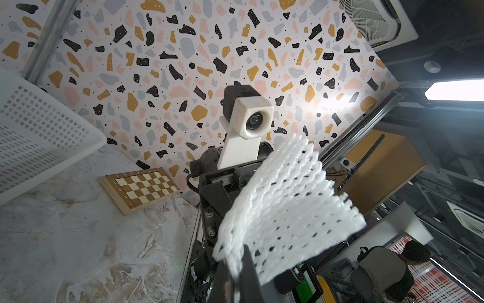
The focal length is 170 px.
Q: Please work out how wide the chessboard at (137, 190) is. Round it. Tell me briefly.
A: From the image, the width of the chessboard at (137, 190) is estimated at 13cm.
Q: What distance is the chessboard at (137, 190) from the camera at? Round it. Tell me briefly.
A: The estimated depth of the chessboard at (137, 190) from the camera is 52cm.
